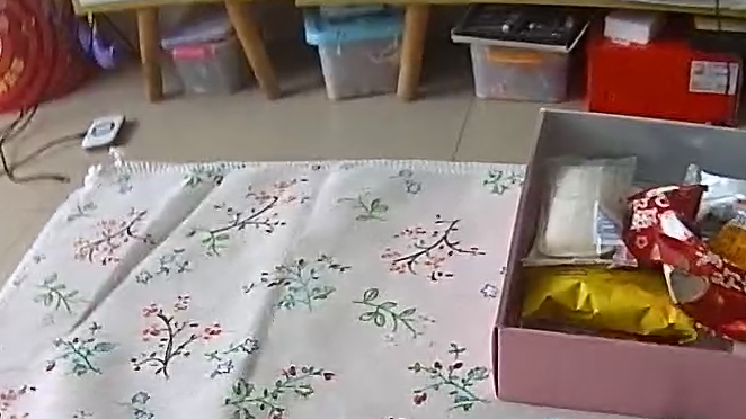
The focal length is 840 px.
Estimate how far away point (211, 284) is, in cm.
45.3
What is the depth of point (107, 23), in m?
1.286
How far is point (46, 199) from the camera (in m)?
1.154
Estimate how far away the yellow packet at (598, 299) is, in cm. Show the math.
True span ≈ 7.2 cm
Edges: (522, 291), (680, 309)
Span in the image = √((680 − 522)² + (309 − 291)²) = 159 px
Distance = focal length × true span ÷ span in the image = 840 × 7.2 ÷ 159 = 38.0 cm
